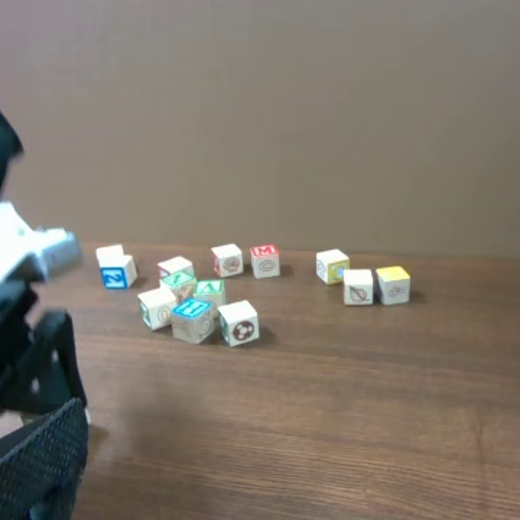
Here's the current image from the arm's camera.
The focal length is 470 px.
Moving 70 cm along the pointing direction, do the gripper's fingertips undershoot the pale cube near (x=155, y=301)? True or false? False.
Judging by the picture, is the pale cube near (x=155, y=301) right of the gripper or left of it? left
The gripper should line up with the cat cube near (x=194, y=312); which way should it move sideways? left
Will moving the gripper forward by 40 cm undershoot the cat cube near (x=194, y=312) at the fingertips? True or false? False.
